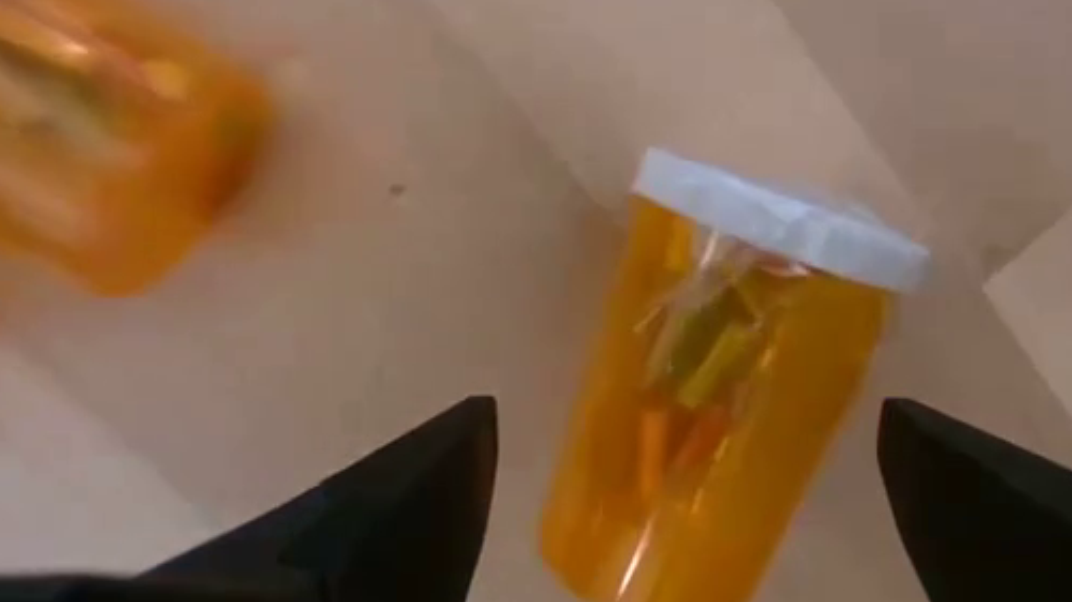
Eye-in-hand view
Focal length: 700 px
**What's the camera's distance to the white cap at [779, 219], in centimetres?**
About 8.9 cm from the camera.

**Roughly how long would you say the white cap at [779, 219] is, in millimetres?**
41 mm end to end.

